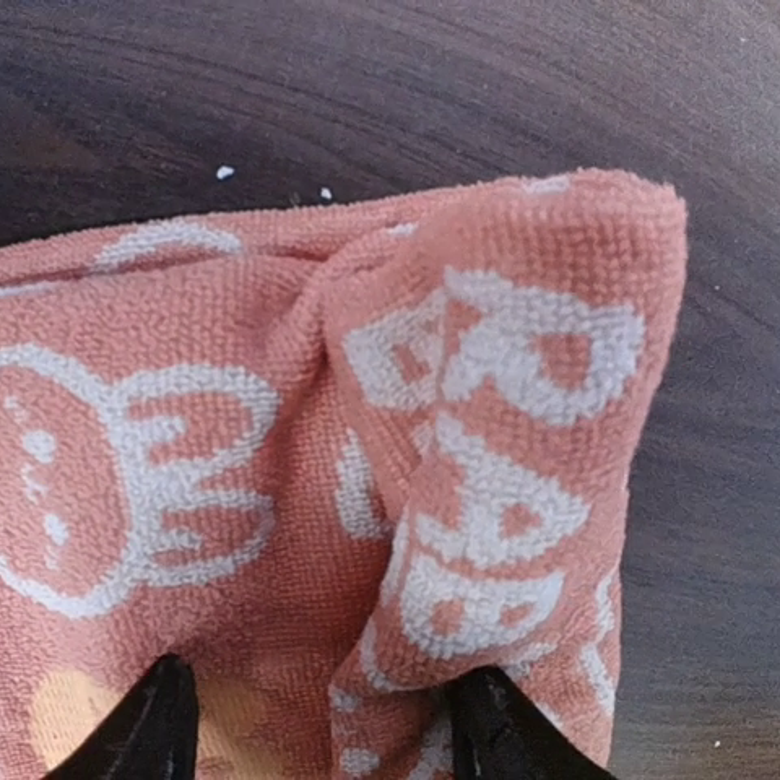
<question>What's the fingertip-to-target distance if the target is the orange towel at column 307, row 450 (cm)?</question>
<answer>4.4 cm</answer>
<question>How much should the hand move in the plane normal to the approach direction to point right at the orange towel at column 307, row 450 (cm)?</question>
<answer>0.3 cm to the left, 4.2 cm up</answer>
